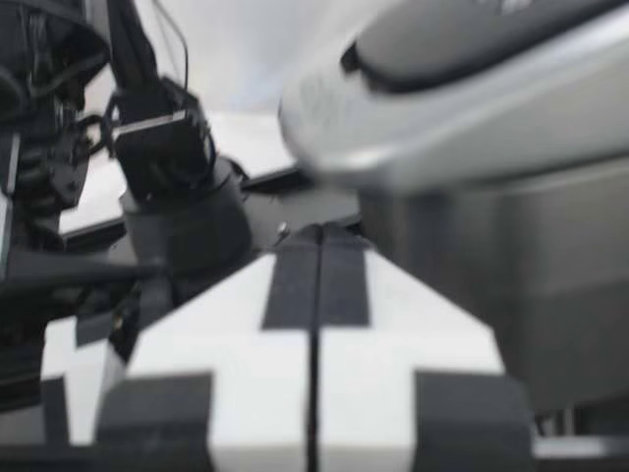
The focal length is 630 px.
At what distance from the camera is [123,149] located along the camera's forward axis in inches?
22.04

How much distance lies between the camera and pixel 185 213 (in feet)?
1.943

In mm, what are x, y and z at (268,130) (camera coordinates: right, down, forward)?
(-63, -168, 918)

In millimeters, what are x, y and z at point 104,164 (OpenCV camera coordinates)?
(-303, -118, 918)

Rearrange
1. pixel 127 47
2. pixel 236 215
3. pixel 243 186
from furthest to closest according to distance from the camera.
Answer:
pixel 243 186, pixel 236 215, pixel 127 47

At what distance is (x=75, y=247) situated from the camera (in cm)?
80.2

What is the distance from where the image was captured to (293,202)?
774mm

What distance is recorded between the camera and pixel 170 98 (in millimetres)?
558

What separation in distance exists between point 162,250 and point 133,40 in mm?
201

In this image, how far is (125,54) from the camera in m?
0.508

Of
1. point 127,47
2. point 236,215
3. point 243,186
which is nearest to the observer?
point 127,47

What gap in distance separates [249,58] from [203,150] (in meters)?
0.351

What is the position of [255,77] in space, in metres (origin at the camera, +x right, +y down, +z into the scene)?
(-0.081, -0.242, 0.903)

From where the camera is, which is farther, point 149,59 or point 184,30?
point 184,30

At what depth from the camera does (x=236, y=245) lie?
25.11 inches

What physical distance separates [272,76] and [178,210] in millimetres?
376

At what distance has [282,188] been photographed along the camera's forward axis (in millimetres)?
819

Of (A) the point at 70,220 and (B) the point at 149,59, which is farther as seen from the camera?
(A) the point at 70,220

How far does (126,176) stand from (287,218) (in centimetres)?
21.4

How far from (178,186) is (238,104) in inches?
14.78

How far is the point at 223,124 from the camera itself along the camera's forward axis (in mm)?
950

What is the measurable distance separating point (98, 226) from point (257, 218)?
0.807 feet

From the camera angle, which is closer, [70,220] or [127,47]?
[127,47]
